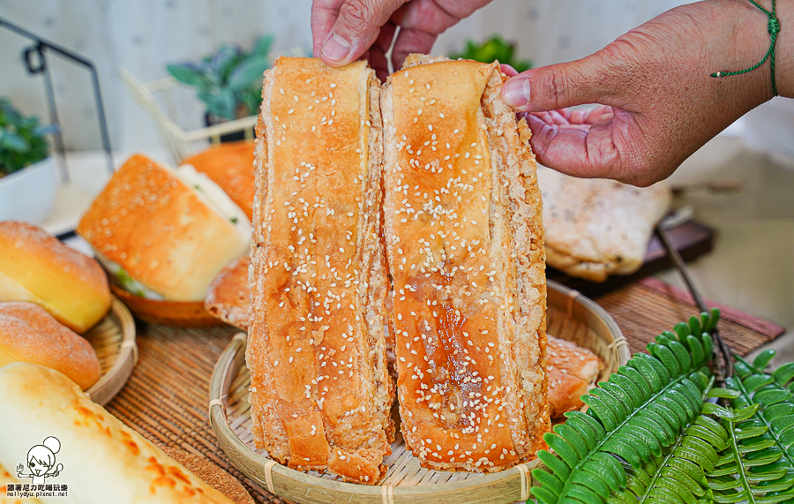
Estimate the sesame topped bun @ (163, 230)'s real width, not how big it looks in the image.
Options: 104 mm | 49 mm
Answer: 104 mm
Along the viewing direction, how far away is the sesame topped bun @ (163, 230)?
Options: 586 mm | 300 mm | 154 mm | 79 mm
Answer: 586 mm
